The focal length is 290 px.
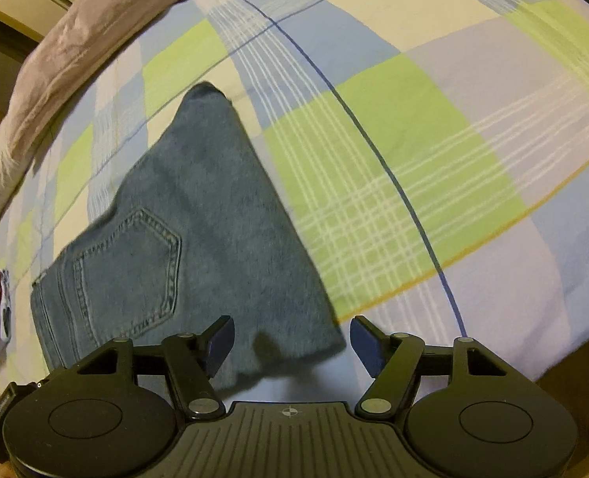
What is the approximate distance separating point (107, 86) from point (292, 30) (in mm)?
430

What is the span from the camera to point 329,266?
19.5 centimetres

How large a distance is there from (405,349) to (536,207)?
0.150m

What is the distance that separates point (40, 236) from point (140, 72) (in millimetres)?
395

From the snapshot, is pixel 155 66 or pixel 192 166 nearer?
pixel 192 166

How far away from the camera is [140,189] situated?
24.9cm

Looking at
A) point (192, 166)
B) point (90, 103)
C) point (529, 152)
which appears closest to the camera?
point (529, 152)

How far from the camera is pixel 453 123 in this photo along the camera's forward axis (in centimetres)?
18.3

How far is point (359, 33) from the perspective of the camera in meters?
0.242

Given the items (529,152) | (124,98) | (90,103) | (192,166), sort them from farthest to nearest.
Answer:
(90,103) → (124,98) → (192,166) → (529,152)

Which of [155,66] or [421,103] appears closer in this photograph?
[421,103]

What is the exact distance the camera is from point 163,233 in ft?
0.737

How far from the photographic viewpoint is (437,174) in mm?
180

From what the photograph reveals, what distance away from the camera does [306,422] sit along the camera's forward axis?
0.052 meters

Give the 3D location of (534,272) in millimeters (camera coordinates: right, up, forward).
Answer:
(149, -19, 136)

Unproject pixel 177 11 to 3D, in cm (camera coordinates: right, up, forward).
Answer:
(-23.3, 46.7, 42.8)

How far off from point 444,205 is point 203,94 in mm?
241

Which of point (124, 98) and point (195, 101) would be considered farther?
point (124, 98)

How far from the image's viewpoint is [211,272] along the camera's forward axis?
20.7cm

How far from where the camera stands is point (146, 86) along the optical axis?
0.386 metres

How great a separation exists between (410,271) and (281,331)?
89 mm

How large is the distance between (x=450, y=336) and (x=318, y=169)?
149mm

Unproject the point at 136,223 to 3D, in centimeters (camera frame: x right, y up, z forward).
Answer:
(-14.0, 1.5, 23.5)
